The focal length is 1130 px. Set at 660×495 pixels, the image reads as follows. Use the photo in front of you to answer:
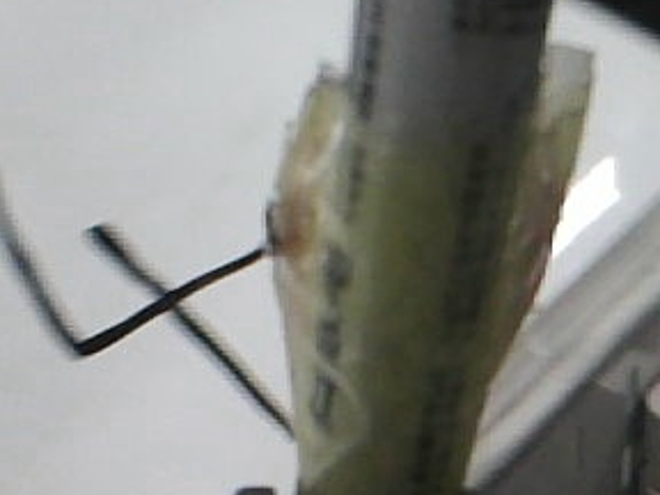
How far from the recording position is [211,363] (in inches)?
8.95

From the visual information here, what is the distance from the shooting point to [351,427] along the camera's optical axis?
102 millimetres

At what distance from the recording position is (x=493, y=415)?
0.25m

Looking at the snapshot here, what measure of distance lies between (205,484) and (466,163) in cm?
14.3

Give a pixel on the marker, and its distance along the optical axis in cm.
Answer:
(425, 207), 9.2 cm

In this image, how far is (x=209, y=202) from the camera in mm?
240

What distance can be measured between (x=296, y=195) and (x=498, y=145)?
2.1 centimetres

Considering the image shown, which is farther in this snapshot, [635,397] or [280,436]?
[635,397]

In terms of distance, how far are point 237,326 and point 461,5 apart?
157mm

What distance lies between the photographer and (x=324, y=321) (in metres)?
0.10

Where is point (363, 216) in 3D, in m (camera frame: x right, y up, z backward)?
(0.003, 0.003, -0.094)

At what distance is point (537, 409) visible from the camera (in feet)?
0.83

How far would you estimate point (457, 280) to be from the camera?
0.10 m

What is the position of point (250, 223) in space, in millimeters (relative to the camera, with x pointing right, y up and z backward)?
(-17, 5, -242)

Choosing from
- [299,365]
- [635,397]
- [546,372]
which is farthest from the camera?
[635,397]

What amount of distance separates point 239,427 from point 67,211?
0.05m

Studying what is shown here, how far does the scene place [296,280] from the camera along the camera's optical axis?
0.338 feet

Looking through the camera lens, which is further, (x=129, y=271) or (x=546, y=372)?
(x=546, y=372)
